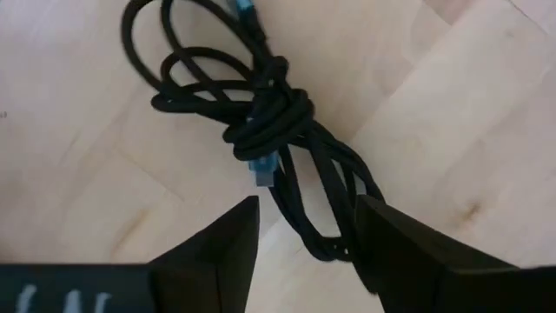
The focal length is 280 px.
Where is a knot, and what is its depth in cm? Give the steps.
Pixel: (282, 108)
Opposite edges: (223, 138), (297, 89)
Apparent size = √((297 - 223)² + (138 - 89)²) = 89 px
Actual size ≈ 3.3 cm
Distance from the camera = focal length · actual size / apparent size = 280 · 3.3 / 89 = 10.4 cm
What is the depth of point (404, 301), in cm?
7.2
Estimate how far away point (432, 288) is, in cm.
6.1
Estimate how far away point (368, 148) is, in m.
0.133
